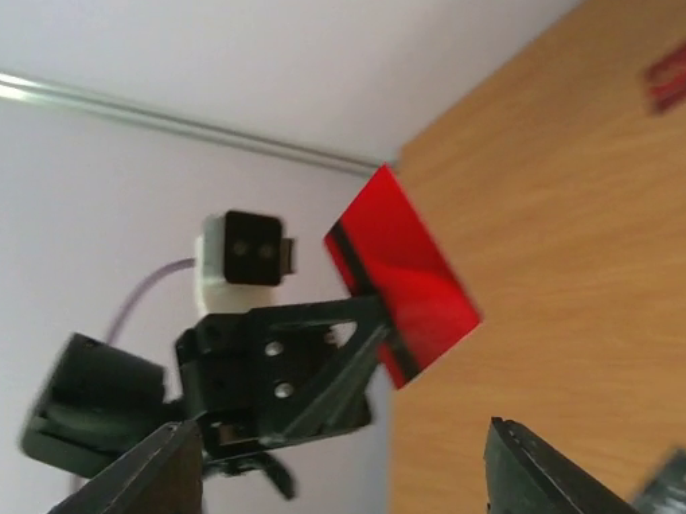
Only counting the approach direction, the red card located at (386, 254) is forward of the fingertip plane by 13.0 cm.
Reaching the dark grey chip card located at (682, 499) means the fingers travel 26.1 cm to the right, 26.7 cm down and 21.3 cm forward.
The side of the gripper that the red card located at (386, 254) is on is the right.
